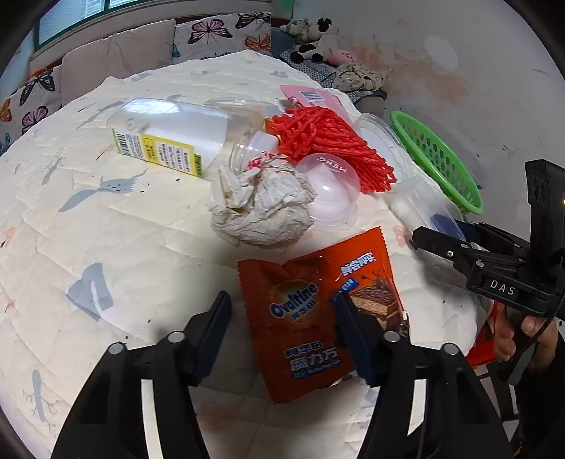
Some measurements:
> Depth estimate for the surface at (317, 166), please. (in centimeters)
Depth: 16.1 centimeters.
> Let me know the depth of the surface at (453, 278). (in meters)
Somewhere near 0.171 meters.
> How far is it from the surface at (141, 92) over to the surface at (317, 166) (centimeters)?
Straight line: 33.0 centimeters.
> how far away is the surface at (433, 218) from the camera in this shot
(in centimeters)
I'd estimate 18.1 centimeters.
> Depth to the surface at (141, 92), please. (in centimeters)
It's about 24.0 centimeters away.
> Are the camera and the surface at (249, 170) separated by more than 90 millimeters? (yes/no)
yes
